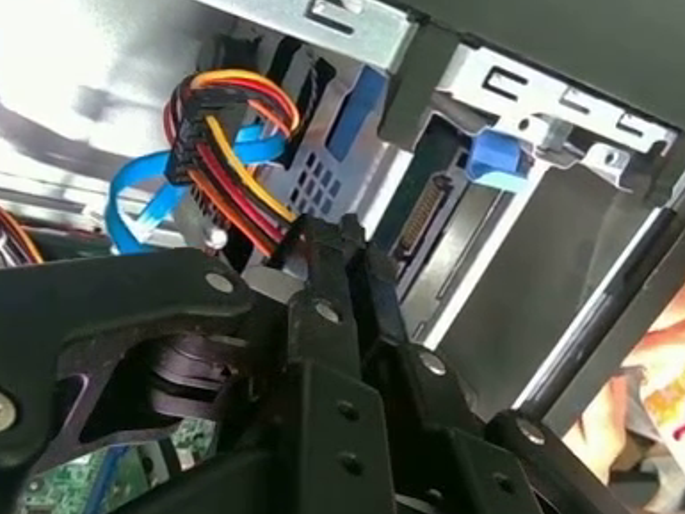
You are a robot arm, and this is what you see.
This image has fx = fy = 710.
Camera-to-surface at (34, 322) range? Answer in mm. Answer in JSON.

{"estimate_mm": 80}

Camera-to-surface at (64, 29) range? Answer in mm. Answer in JSON.

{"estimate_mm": 274}

Camera-to-surface at (32, 194) range? Answer in mm. Answer in JSON.

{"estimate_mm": 302}

